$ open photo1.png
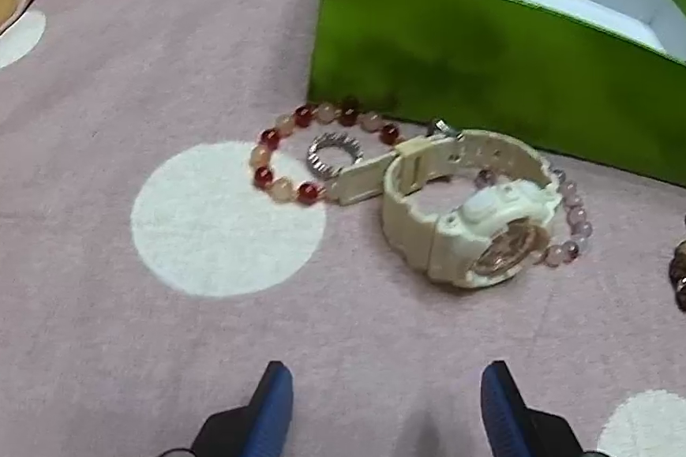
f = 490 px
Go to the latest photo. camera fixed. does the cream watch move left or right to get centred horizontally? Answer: left
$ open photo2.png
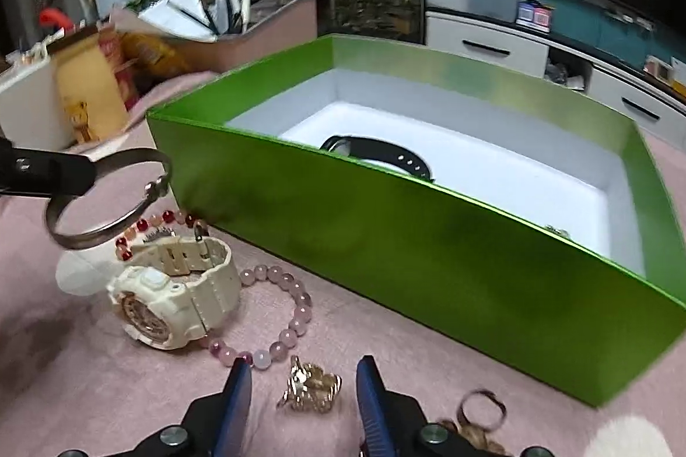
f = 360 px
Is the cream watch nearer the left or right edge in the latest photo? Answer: left
